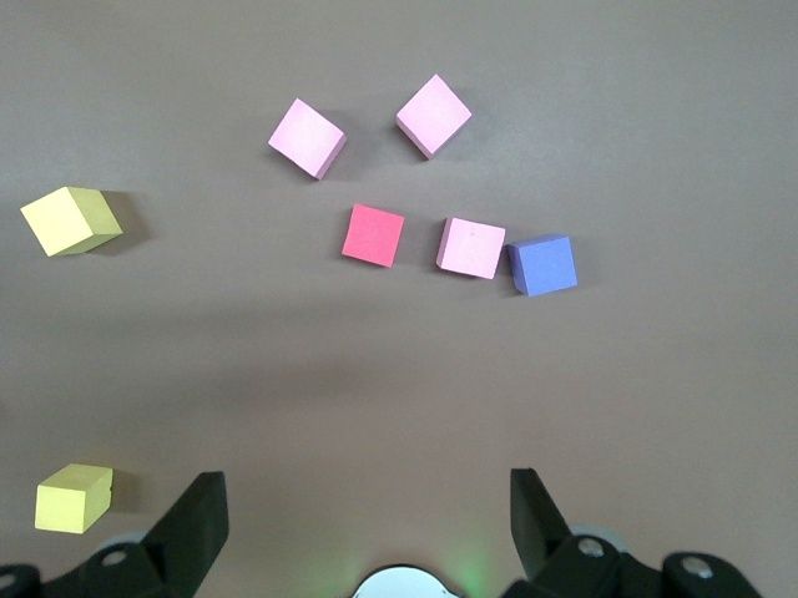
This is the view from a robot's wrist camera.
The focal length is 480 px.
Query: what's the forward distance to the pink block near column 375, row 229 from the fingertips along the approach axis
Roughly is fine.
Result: The pink block near column 375, row 229: 41 centimeters.
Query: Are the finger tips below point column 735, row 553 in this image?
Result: No.
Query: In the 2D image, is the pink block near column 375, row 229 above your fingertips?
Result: Yes.
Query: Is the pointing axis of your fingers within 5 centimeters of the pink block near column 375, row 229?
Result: No
